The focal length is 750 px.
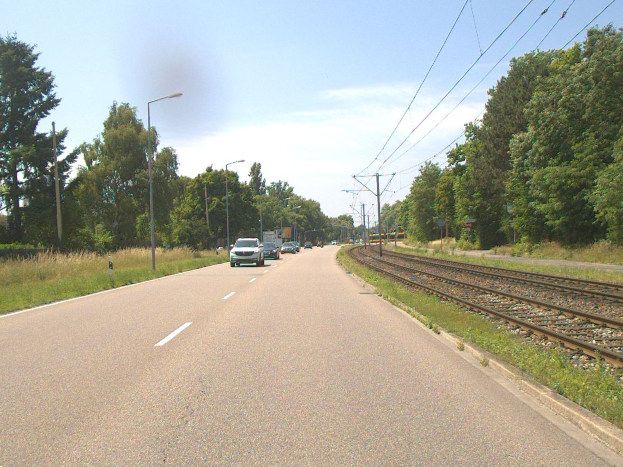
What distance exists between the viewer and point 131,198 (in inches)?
2728

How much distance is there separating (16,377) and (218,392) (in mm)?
2604

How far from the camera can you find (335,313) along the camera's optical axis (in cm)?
1555

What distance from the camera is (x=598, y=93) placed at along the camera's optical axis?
4307 cm

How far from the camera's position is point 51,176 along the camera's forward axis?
2366 inches

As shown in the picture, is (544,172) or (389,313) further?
(544,172)

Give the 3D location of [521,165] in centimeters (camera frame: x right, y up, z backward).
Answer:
(1511, 465, -5368)

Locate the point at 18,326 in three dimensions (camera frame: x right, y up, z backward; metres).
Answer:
(-5.38, -1.63, -13.67)

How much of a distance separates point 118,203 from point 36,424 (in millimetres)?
67049

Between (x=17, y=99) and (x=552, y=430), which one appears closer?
(x=552, y=430)

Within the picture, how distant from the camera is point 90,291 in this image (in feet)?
76.4

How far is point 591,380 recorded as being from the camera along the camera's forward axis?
759cm

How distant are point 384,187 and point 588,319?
184 ft

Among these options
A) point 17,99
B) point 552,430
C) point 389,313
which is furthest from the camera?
point 17,99

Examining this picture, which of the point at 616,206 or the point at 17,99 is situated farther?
the point at 17,99

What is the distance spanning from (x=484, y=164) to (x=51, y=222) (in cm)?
3674

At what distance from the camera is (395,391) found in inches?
299

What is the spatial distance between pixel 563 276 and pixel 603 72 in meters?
22.1

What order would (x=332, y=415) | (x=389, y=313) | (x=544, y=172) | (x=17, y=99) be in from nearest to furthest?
(x=332, y=415) → (x=389, y=313) → (x=544, y=172) → (x=17, y=99)

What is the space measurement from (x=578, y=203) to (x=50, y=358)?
138ft

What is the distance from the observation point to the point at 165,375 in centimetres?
846

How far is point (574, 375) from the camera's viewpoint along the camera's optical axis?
24.7 ft

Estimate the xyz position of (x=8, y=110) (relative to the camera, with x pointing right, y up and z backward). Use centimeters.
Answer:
(-2335, 904, -5748)
